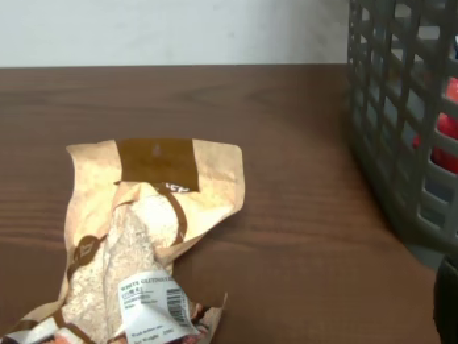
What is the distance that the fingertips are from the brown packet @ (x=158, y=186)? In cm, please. 24.3 centimeters
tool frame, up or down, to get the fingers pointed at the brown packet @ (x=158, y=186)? down
